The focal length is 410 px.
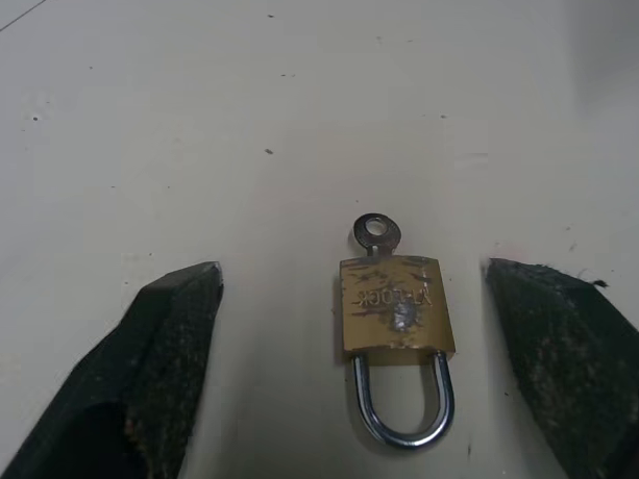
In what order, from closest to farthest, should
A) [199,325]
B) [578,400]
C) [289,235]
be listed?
1. [578,400]
2. [199,325]
3. [289,235]

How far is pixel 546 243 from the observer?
0.106 metres

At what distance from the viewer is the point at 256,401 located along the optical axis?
8.7cm

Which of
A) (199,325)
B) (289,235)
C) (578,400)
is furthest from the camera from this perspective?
(289,235)

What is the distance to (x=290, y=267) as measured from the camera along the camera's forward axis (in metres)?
0.105

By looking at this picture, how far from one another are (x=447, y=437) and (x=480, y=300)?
0.110 feet

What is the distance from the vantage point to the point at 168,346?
7.0 centimetres

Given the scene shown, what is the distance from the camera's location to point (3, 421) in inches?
3.31

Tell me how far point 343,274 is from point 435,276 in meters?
0.021

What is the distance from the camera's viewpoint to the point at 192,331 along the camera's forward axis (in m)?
0.082

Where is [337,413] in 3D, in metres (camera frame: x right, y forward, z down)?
(0.004, 0.086, 0.037)

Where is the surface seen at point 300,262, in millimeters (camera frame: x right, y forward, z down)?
(-5, 105, 6)

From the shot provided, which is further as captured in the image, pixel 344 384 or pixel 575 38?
pixel 575 38

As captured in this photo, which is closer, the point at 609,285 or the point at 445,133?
the point at 609,285

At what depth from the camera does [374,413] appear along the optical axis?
8.2 centimetres

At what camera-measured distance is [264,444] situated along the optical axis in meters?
0.082

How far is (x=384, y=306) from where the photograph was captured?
0.089 metres

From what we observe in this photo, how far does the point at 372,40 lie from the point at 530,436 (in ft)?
0.472

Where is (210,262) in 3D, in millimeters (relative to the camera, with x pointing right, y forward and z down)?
(-27, 101, 6)

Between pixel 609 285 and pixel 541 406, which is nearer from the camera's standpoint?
pixel 541 406

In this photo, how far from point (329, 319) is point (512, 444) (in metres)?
0.046

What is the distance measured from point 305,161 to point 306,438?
7.7 centimetres

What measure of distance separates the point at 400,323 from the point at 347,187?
0.046 metres
